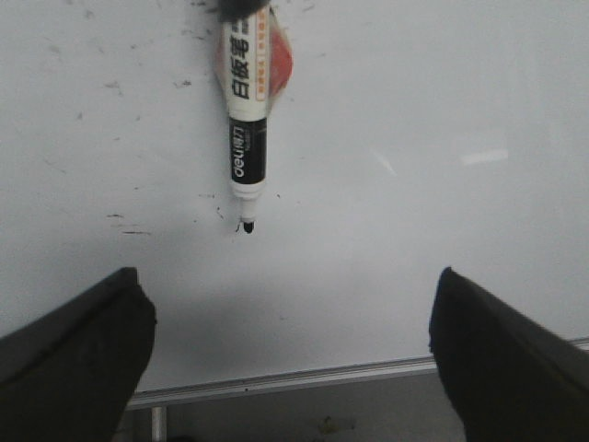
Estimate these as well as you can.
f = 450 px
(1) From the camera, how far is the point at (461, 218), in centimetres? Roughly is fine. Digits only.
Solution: 24
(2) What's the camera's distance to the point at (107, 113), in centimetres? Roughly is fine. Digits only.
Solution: 19
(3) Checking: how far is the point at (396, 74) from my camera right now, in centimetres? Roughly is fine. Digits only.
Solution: 19
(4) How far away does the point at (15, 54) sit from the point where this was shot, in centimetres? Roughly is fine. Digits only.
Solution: 18
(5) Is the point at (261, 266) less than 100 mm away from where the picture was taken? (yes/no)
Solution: no
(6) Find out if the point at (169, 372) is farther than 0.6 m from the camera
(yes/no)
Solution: no
